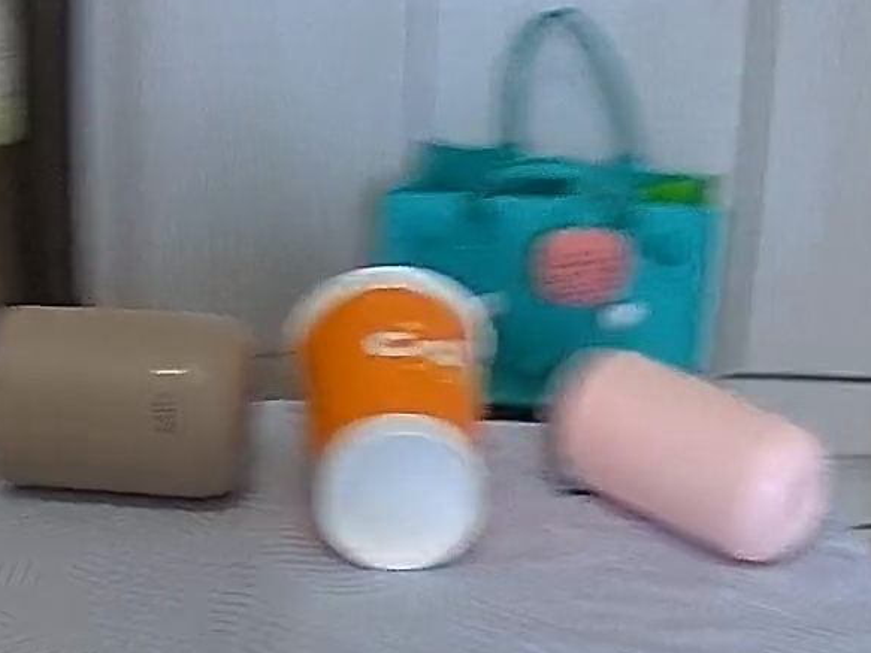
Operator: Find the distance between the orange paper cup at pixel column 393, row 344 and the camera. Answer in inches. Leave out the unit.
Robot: 17.2
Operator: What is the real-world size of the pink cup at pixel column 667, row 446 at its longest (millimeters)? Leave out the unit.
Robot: 123
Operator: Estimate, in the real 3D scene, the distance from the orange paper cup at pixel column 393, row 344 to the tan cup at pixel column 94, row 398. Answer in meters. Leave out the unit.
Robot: 0.118
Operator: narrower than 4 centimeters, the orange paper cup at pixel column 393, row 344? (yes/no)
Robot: No
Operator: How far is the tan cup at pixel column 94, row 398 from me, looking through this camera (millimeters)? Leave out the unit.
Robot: 413
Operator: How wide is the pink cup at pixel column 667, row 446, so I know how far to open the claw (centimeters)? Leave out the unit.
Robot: 6.0
